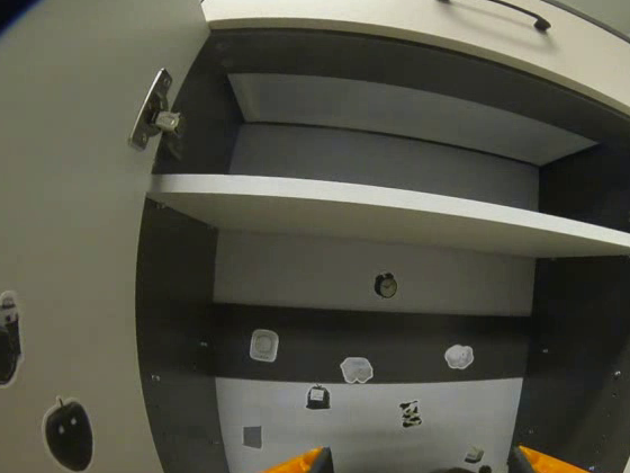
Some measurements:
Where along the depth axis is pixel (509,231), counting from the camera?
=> It's about 28.5 cm away.
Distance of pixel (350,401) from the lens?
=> It's about 46.4 cm away.
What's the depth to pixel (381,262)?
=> Its depth is about 49.0 cm.
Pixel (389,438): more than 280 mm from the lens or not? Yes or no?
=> Yes.
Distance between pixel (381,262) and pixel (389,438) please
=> They're about 30.5 cm apart.
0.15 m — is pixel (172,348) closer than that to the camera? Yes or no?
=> No.
